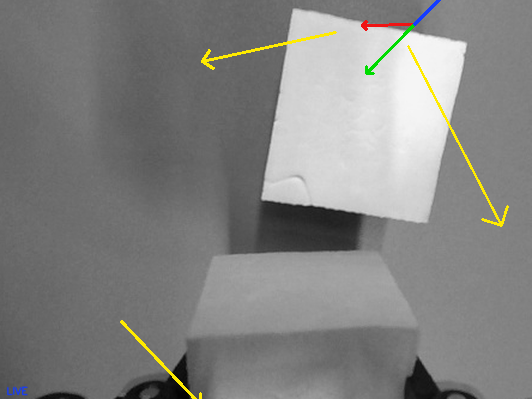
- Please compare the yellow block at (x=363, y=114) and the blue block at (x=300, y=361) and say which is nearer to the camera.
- the blue block
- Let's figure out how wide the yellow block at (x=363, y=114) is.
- 0.059 meters
